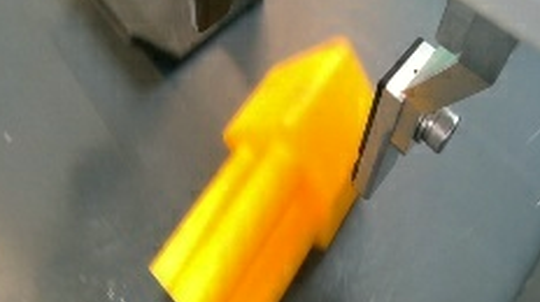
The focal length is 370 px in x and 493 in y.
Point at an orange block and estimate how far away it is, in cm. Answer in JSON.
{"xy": [282, 191], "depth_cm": 14.1}
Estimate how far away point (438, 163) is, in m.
0.20
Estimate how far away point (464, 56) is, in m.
0.09
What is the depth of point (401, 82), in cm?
10.5
